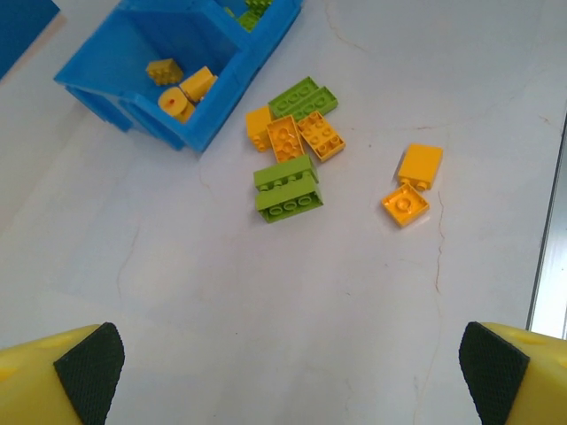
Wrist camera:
Query: Using pixel coordinates with the origin at the top-left corner, does the orange-yellow lego at (282, 130) have a larger x value than the block at (422, 159)?
Result: no
Query: Suppose the image is cut down the middle and the two halves trade places. Would the block at (422, 159) then sit in the right-hand half?
Result: no
